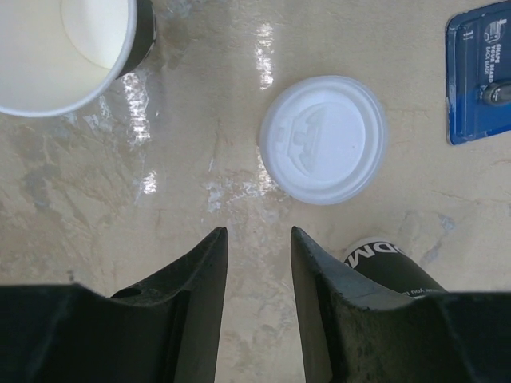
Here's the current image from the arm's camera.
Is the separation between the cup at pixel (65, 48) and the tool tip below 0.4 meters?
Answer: Yes
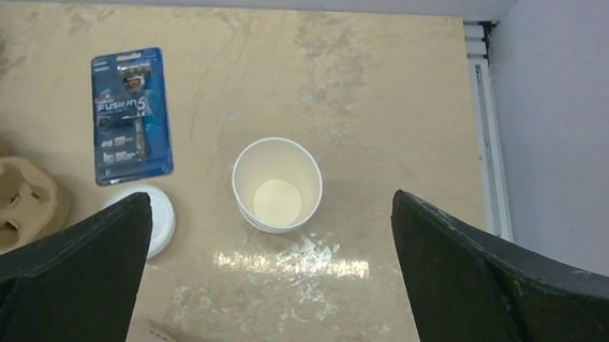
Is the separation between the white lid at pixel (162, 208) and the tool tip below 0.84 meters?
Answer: Yes
